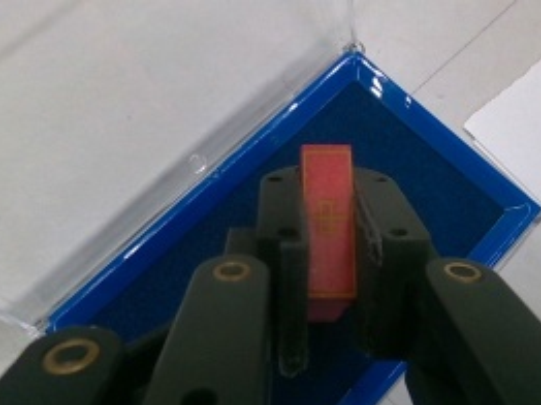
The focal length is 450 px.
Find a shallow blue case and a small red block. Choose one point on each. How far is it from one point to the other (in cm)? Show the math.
Shallow blue case: pixel (354, 108), depth ≈ 14.8 cm
Small red block: pixel (325, 160), depth ≈ 11.0 cm
Gap in the image plane ≈ 2.8 cm
Depth gap = 14.8 − 11.0 = 3.8 cm
Straight-line distance = √(gap in the image plane² + depth gap²) = √(2.8² + 3.8²) = 4.7 cm
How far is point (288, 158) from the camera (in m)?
0.143
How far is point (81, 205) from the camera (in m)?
0.150
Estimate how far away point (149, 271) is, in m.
0.133
